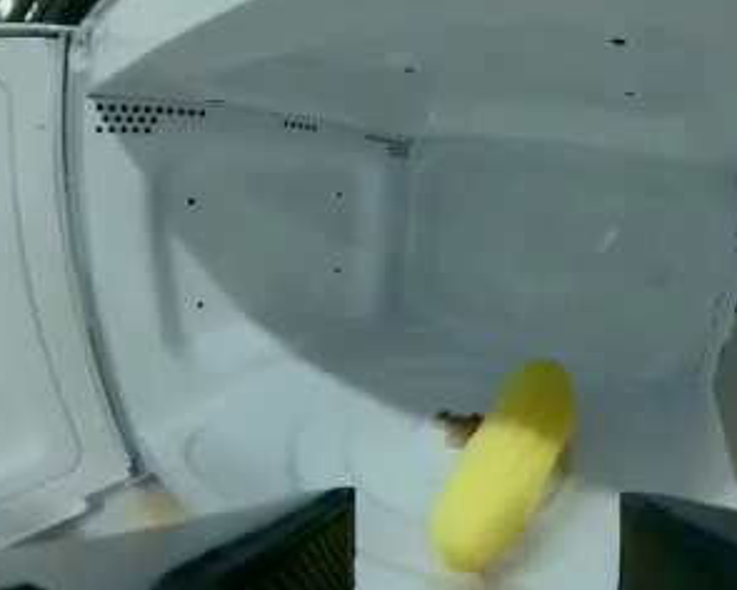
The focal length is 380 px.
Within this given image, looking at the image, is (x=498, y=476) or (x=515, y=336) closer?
(x=498, y=476)

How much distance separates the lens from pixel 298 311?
0.303 metres

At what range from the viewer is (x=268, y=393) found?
10.43 inches

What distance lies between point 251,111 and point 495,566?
0.909 ft

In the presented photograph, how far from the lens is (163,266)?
0.686ft

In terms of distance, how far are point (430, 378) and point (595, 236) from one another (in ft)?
0.555

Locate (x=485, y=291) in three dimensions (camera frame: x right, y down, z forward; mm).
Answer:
(101, -3, 319)

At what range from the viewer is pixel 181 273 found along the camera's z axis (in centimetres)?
22.0

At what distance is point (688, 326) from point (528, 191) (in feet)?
0.549

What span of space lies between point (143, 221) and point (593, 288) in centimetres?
30.0

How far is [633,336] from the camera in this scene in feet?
0.799

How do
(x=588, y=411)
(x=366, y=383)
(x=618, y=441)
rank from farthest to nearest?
(x=366, y=383) > (x=588, y=411) > (x=618, y=441)

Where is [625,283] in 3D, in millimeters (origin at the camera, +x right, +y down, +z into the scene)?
(194, -9, 243)

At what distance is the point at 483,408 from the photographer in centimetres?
23.2

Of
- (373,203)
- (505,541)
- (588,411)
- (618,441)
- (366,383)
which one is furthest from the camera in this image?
(373,203)

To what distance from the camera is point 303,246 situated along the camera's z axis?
0.293 metres

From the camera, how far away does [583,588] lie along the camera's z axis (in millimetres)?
120

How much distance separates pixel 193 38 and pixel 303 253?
0.216 meters

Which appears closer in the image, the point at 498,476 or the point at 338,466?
the point at 498,476

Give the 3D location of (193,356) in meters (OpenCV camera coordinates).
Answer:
(-0.110, 0.037, 0.240)

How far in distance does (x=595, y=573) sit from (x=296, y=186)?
29.1 centimetres

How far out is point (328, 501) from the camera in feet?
0.288
